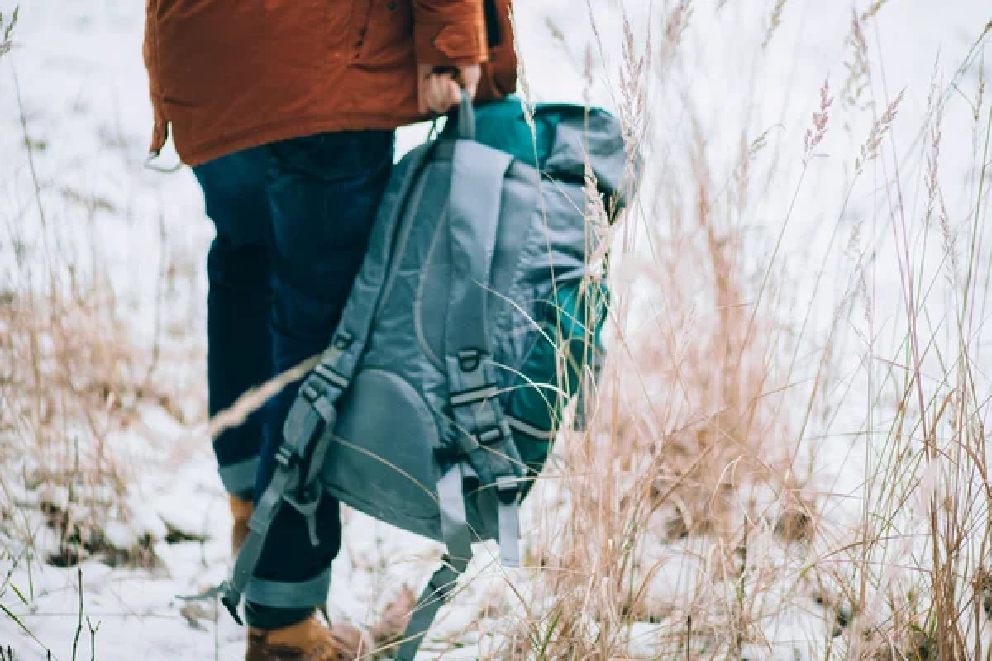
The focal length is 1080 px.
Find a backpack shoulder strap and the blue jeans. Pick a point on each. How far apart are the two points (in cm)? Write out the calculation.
Backpack shoulder strap: pixel (475, 332), depth ≈ 158.3 cm
Blue jeans: pixel (283, 309), depth ≈ 161.8 cm
Difference across the image ≈ 29.0 cm
Depth difference = 161.8 - 158.3 = 3.5 cm
Total distance = sqrt(difference across the image^2 + depth difference^2) = sqrt(29.0^2 + 3.5^2) = 29.2 cm
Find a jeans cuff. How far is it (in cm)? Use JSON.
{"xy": [290, 592], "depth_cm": 163.9}
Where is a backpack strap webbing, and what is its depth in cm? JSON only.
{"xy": [314, 430], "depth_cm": 158.5}
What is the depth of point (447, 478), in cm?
157.8
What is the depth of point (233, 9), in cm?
148.0
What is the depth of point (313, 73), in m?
1.490
